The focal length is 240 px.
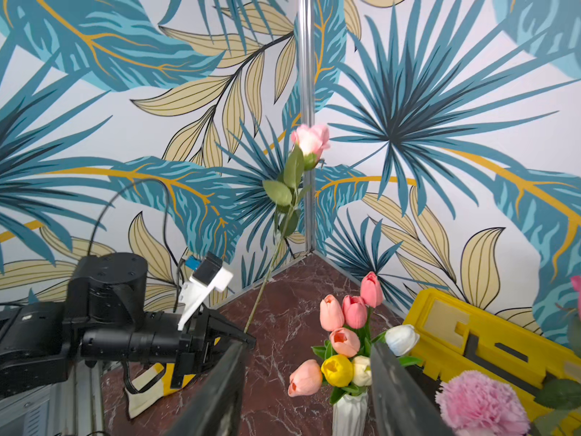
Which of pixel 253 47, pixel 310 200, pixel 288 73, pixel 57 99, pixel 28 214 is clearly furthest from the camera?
pixel 310 200

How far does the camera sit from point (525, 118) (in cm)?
40.0

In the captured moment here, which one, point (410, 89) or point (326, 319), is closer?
point (326, 319)

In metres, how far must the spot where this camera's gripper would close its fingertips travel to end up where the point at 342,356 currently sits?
0.254

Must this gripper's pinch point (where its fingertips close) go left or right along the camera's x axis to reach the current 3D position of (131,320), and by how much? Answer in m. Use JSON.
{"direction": "left", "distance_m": 0.194}

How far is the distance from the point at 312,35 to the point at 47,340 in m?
0.813

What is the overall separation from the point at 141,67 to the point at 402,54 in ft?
1.848

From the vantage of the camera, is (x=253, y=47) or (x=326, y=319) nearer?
(x=326, y=319)

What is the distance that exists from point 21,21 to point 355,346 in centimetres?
69.9

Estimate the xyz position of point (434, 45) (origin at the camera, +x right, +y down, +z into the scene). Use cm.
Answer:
(29.4, -32.7, 47.5)

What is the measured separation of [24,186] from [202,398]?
2.132ft

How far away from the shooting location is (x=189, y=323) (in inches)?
13.12

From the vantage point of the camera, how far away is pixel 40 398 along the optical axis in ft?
2.009

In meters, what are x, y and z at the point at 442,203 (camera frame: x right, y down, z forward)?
(0.363, -0.032, 0.559)

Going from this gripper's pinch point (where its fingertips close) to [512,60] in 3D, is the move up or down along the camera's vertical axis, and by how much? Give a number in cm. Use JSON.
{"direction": "up", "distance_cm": 30.1}

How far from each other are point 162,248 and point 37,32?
45.7 cm

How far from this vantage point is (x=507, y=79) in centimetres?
40.3

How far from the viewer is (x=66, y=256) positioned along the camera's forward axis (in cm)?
57.6

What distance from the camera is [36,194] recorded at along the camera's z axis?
511 mm

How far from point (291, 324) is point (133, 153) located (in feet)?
1.890

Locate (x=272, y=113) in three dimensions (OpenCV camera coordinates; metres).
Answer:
(-0.053, -0.296, 0.744)

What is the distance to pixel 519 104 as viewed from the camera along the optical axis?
40.1 cm

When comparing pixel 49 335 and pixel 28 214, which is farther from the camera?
pixel 28 214

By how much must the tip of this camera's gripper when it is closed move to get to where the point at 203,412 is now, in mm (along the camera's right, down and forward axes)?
(-29, -4, -32)

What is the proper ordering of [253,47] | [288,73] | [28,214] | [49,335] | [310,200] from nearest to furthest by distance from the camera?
[49,335] → [28,214] → [253,47] → [288,73] → [310,200]

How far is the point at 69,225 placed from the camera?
1.834ft

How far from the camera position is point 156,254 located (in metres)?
0.689
